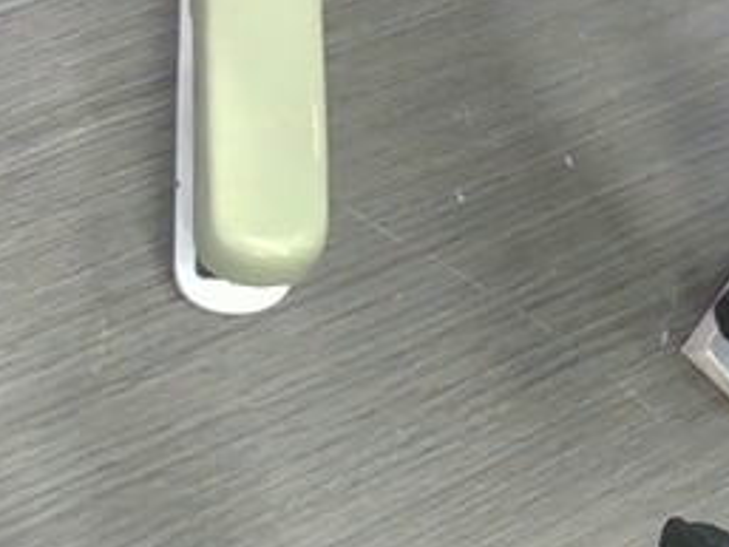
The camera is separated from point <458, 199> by 33.6 cm.
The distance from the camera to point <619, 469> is 33.8 cm.
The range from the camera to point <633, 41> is 35.9 cm.
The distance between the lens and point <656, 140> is 35.7 cm.
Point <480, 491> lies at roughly 32.5 cm from the camera.
